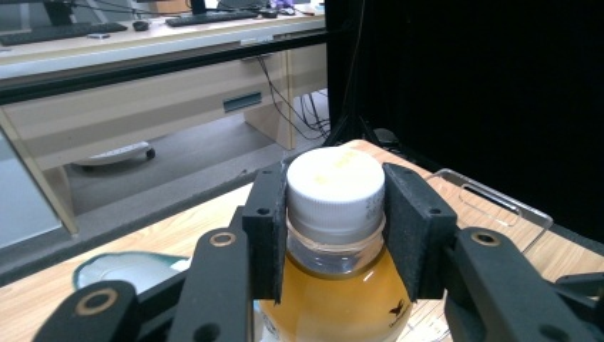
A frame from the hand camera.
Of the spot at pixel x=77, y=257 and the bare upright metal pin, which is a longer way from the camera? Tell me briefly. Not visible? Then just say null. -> null
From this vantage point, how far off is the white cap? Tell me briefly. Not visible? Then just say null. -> Somewhere near 3.0 inches.
